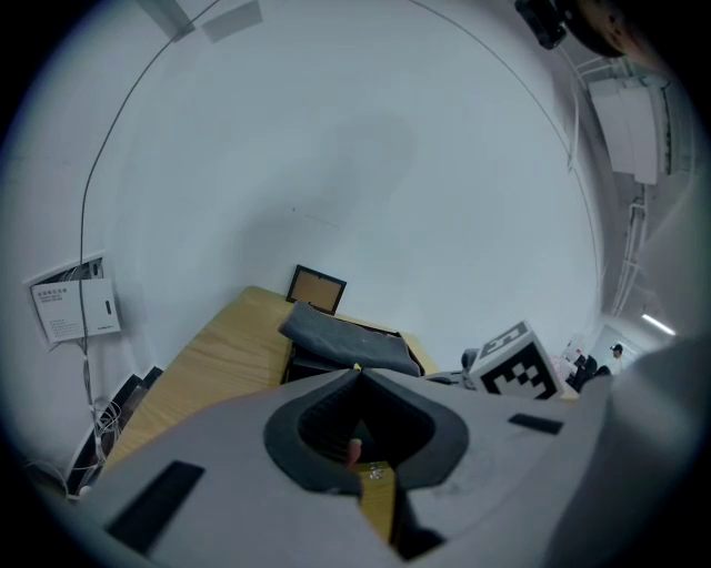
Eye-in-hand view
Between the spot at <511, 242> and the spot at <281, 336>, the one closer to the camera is the spot at <281, 336>.
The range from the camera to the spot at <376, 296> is 20.4 in.
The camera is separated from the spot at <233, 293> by 17.3 in.
